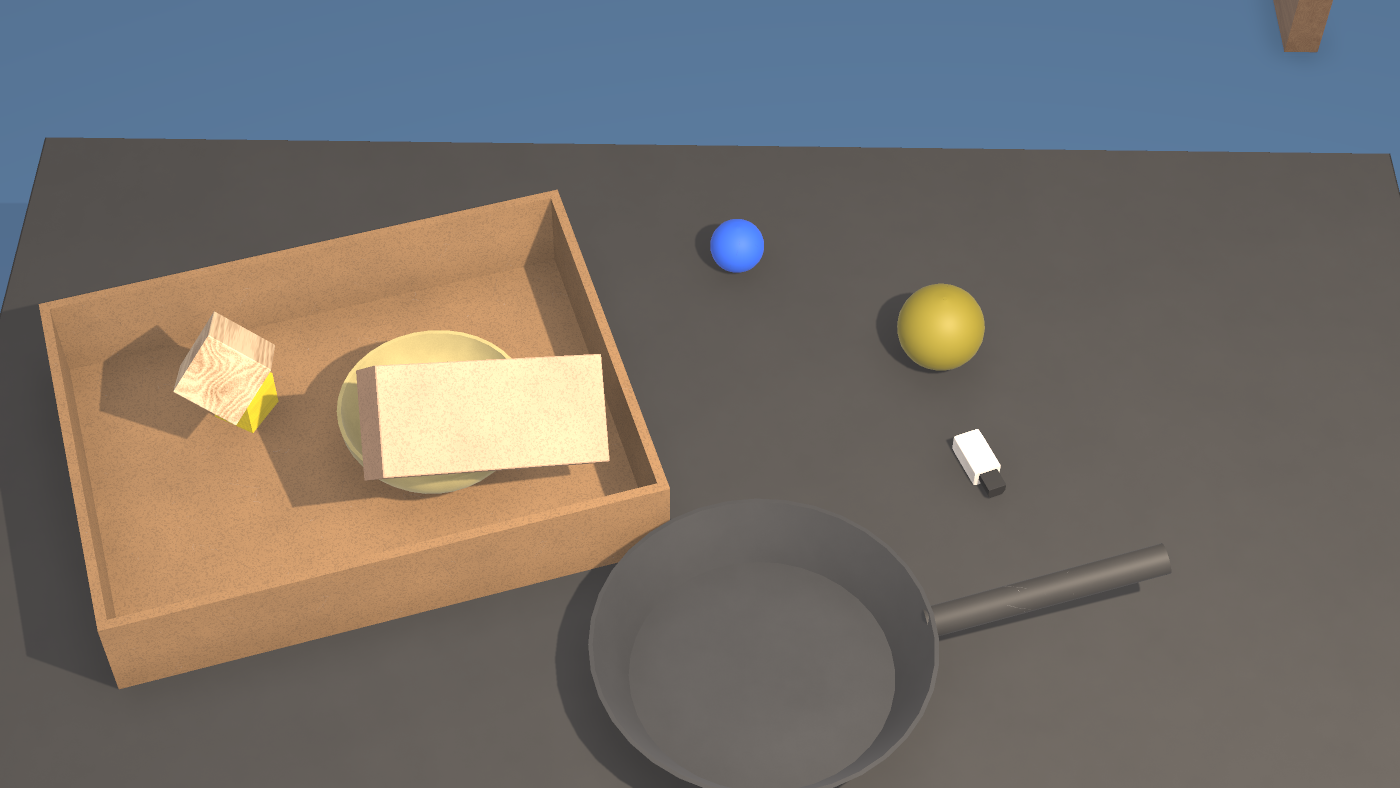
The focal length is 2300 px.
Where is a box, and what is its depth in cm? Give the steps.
Position in the image: (481, 415)
Edges: (360, 423), (604, 405)
Size in the image = √((604 - 360)² + (423 - 405)²) = 245 px
Real size ≈ 17.6 cm
Distance from the camera = focal length · real size / size in the image = 2300 · 17.6 / 245 = 165.2 cm
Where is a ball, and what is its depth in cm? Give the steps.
Position in the image: (737, 245)
Edges: (718, 264), (755, 227)
Size in the image = √((755 - 718)² + (264 - 227)²) = 52 px
Real size ≈ 4.2 cm
Distance from the camera = focal length · real size / size in the image = 2300 · 4.2 / 52 = 185.8 cm
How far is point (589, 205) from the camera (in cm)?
188.4
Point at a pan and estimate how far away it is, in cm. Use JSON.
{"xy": [788, 642], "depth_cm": 162.2}
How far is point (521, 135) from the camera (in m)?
3.154
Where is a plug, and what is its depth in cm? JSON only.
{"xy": [979, 462], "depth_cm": 170.7}
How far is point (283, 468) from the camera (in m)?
1.713
